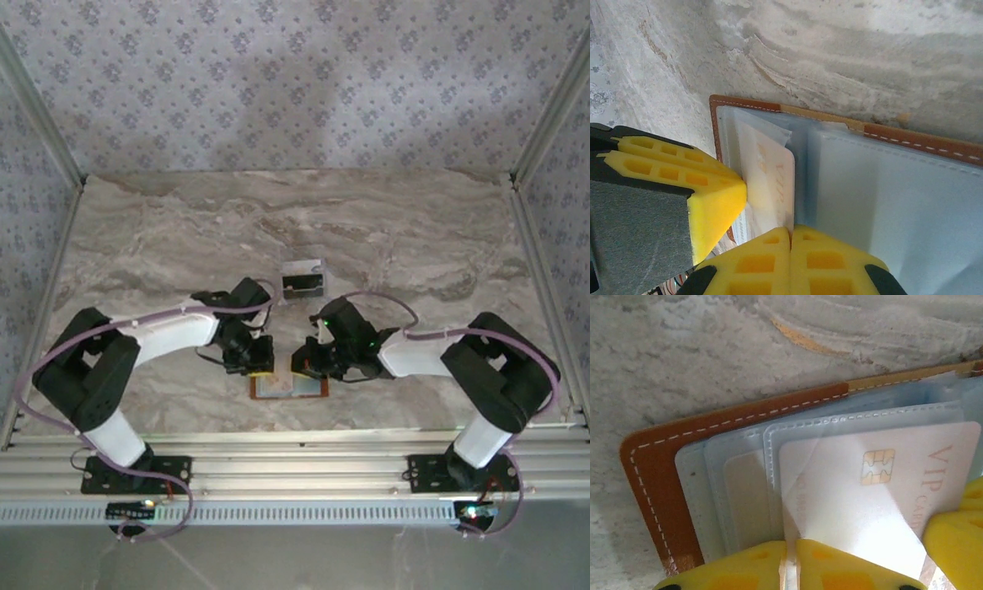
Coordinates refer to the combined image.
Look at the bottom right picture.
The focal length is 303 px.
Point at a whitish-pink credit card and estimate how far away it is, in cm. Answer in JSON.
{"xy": [880, 495], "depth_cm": 8.7}
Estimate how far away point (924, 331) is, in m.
0.085
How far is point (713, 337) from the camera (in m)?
0.065
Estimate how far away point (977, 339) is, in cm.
9.4
